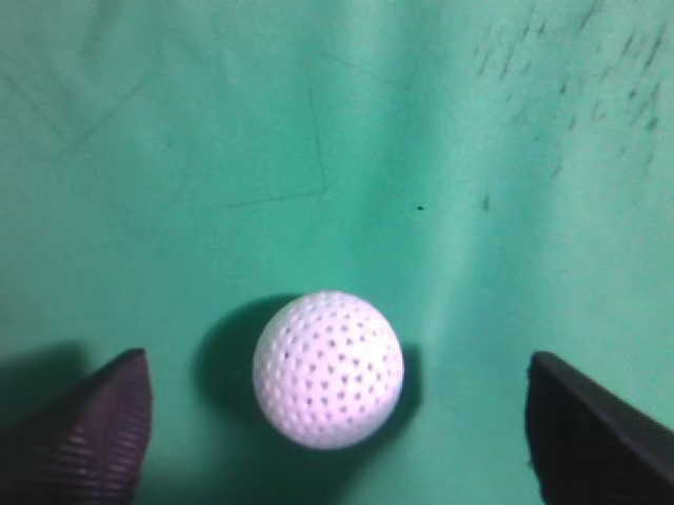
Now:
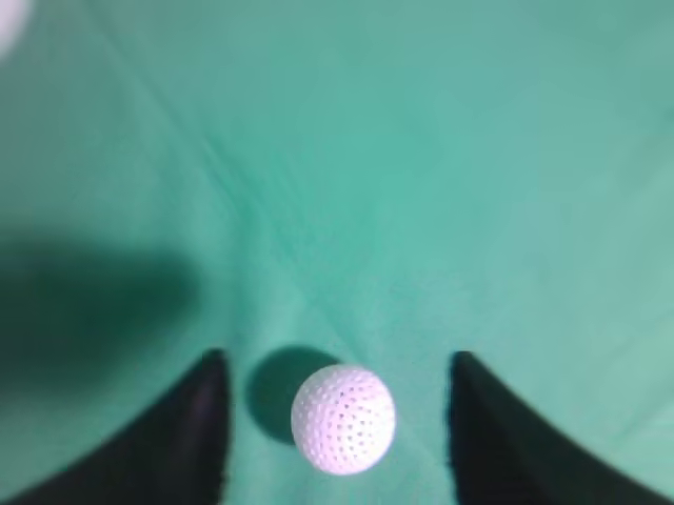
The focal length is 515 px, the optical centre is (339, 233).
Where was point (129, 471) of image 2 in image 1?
on the gripper
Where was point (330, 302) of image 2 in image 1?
out of view
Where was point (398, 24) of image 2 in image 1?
out of view
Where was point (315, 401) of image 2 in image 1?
moved
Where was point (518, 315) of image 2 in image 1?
out of view
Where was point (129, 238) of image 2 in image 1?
out of view
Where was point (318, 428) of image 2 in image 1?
moved
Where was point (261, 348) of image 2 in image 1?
out of view
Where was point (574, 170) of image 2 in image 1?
out of view
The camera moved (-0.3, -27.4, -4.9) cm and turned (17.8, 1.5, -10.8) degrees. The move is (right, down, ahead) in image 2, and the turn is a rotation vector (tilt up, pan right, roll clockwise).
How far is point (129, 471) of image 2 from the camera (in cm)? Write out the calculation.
Match in image 1: it moves with the camera, so can't triangulate
Depth by eye ≈ 7.0 cm
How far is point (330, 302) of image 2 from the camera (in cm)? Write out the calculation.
Match in image 1: out of view, so can't triangulate
Depth by eye ≈ 25.2 cm
